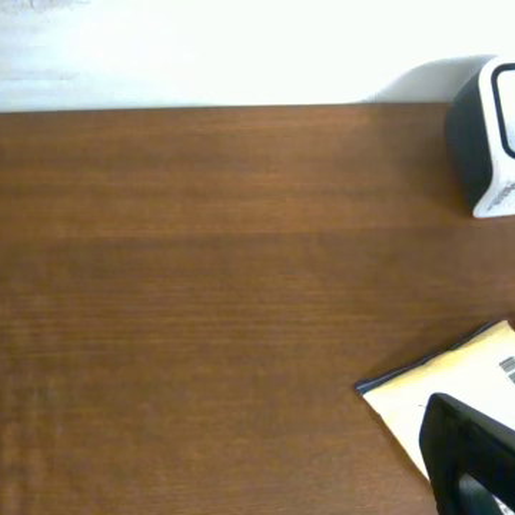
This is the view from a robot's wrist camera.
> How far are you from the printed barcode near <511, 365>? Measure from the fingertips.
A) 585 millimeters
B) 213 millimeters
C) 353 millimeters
C) 353 millimeters
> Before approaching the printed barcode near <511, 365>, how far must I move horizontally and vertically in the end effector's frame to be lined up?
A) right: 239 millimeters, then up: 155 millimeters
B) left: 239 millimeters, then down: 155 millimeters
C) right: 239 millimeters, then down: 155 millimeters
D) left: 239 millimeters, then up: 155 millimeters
C) right: 239 millimeters, then down: 155 millimeters
